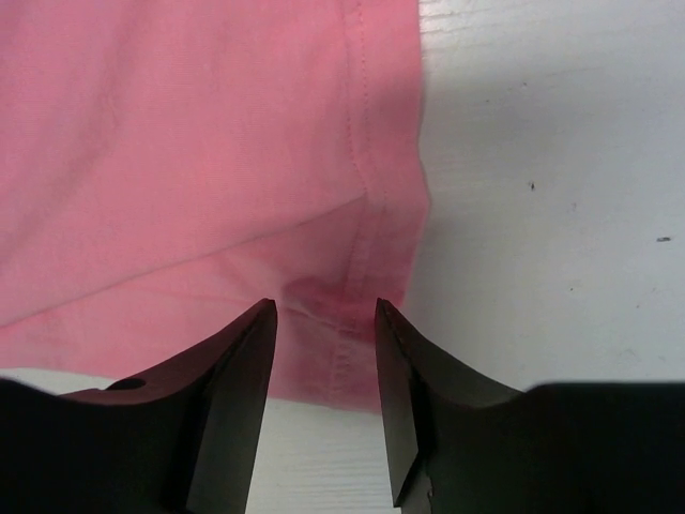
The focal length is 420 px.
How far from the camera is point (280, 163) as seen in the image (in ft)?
0.47

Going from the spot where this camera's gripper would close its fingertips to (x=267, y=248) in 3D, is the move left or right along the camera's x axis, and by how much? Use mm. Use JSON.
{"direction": "left", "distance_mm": 22}

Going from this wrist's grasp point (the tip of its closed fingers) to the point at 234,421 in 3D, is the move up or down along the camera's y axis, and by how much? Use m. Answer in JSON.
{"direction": "down", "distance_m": 0.019}

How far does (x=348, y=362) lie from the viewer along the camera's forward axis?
0.17 metres

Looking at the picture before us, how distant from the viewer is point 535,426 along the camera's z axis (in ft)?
0.12

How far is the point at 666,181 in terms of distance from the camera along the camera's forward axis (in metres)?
0.14

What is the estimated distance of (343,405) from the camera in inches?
7.21

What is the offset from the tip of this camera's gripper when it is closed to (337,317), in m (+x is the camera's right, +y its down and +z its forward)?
(0.004, 0.005, 0.016)

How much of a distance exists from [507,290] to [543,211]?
3.2 centimetres

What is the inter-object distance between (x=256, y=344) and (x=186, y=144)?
0.07 metres

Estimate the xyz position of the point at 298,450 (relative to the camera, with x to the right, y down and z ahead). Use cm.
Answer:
(-2.1, 8.8, 19.6)

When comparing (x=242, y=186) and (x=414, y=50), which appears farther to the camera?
(x=242, y=186)

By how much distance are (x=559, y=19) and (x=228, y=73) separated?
10.0 centimetres

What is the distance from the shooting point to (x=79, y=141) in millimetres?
144

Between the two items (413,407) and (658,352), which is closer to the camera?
(413,407)

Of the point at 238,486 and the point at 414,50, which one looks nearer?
the point at 238,486

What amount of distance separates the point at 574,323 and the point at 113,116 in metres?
0.18

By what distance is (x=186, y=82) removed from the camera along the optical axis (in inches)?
5.28

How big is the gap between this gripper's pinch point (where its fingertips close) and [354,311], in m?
0.02

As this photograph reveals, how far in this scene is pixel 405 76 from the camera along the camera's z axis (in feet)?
0.42

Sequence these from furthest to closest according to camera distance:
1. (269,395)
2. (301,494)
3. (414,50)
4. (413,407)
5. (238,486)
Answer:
(301,494), (269,395), (414,50), (238,486), (413,407)

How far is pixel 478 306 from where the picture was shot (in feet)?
0.52

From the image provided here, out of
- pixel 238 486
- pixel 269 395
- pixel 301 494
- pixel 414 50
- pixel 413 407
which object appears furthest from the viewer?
pixel 301 494

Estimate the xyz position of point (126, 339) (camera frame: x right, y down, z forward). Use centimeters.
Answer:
(-9.2, 3.3, 17.7)

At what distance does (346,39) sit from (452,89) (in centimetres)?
3.6

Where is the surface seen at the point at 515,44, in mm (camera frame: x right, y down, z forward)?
(51, -65, 124)

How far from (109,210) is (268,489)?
0.500 feet
